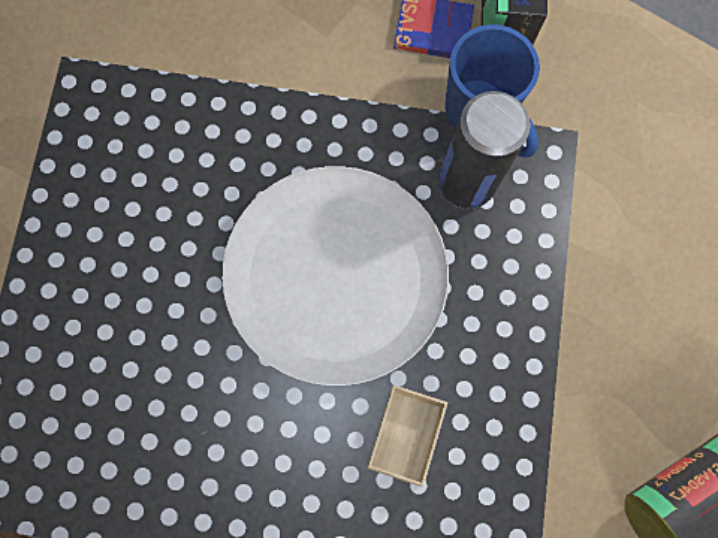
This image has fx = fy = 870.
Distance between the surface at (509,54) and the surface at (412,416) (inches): 13
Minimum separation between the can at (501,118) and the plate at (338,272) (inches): 1
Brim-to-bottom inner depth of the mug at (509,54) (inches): 3
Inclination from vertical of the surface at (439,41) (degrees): 89
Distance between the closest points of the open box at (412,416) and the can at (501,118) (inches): 7
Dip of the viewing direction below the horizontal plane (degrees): 75
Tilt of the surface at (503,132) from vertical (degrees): 90
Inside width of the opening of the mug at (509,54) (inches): 3
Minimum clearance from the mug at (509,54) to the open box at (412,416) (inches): 9
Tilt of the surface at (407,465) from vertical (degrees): 90
